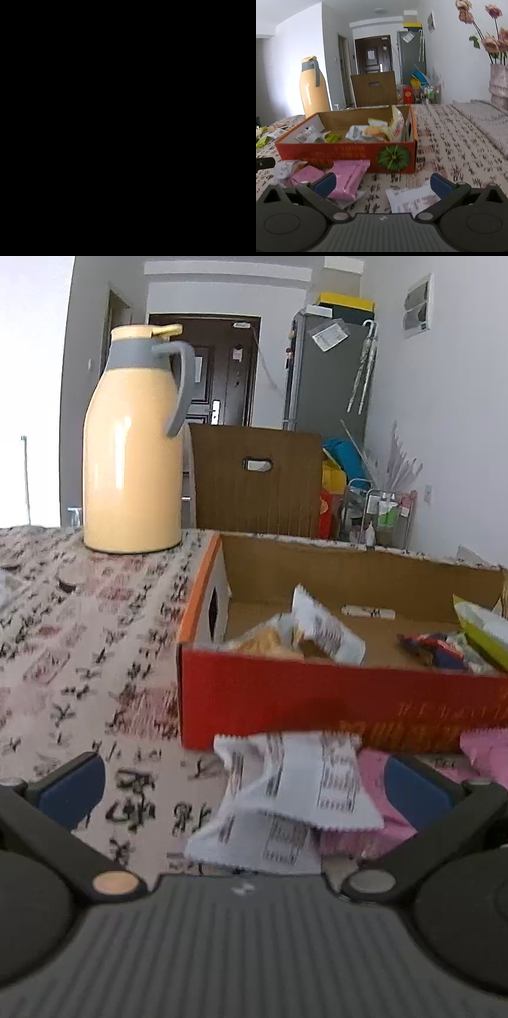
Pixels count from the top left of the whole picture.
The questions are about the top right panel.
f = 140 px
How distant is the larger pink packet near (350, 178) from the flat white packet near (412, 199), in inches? 3.8 in or so.
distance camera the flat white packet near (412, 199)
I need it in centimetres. That's 17.3 cm.
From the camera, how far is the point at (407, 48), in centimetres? That's 270.9 cm.
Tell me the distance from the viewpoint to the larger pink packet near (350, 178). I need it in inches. It's roughly 8.0 in from the lens.
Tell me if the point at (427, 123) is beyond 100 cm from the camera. No
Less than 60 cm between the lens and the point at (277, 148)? Yes
